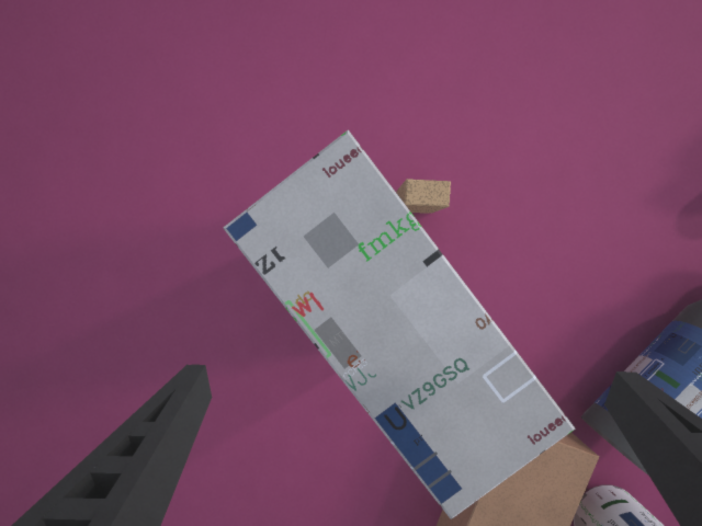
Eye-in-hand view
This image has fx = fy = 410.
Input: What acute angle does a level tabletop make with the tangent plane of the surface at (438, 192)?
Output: around 0 degrees
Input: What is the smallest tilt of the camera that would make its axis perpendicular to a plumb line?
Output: around 87 degrees
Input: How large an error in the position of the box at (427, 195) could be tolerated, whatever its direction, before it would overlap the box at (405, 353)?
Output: around 0.023 m
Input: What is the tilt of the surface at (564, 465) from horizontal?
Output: around 0 degrees
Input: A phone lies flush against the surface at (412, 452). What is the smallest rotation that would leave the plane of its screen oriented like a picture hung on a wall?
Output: around 90 degrees
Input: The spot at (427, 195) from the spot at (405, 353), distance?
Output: around 0.165 m
